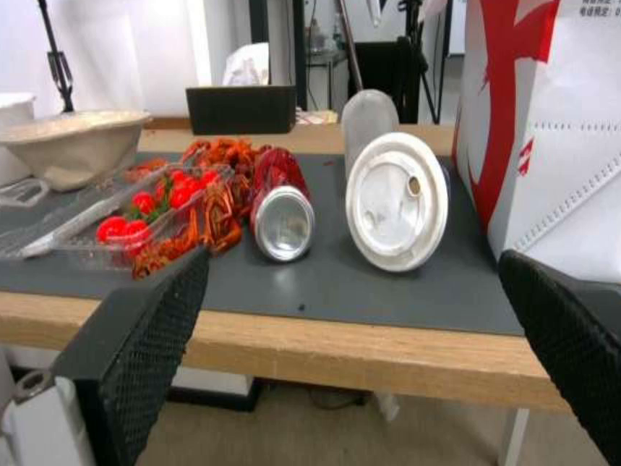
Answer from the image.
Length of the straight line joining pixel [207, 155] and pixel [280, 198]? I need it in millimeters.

Best guess: 248 millimeters.

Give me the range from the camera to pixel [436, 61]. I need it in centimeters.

I'd estimate 228 centimeters.

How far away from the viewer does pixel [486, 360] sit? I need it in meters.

It's 0.22 meters away.

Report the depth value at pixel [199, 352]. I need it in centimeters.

Approximately 26 centimeters.

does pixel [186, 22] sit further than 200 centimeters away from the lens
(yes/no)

No

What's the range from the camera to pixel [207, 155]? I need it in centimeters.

About 52 centimeters.

